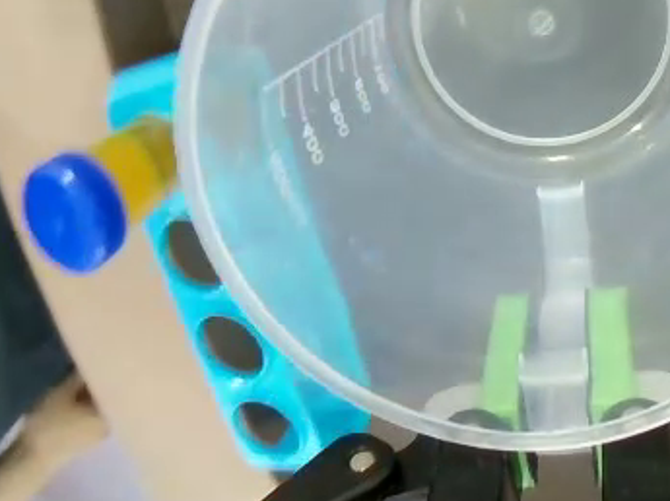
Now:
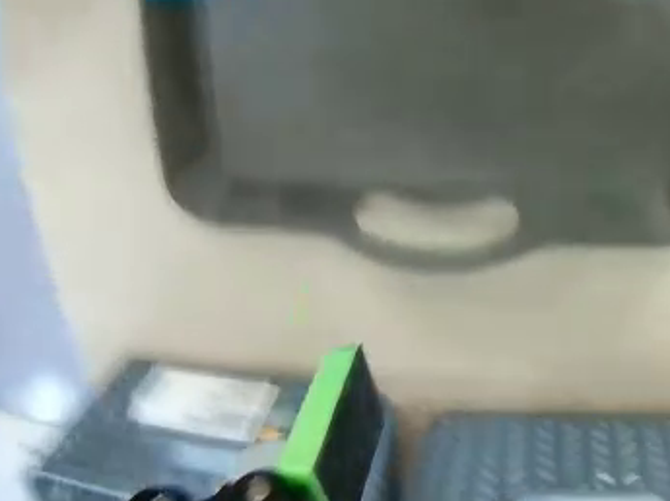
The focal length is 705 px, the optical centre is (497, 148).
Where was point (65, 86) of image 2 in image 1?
[206, 491]
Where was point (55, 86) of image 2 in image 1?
[196, 490]
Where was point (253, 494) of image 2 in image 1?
on the gripper
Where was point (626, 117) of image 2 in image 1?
out of view
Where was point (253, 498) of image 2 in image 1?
on the gripper
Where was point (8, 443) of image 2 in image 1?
out of view
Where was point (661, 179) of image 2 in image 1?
out of view
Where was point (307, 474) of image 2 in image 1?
on the gripper
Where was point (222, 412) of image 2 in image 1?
out of view
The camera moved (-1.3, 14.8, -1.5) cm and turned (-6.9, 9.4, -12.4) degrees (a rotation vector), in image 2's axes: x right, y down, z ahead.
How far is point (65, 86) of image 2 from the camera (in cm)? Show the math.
Match in image 1: (206, 491)
Lens distortion: too large to triangulate
Estimated depth ≈ 35.7 cm
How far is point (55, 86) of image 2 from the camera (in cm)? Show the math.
Match in image 1: (196, 490)
Lens distortion: too large to triangulate
Estimated depth ≈ 35.6 cm
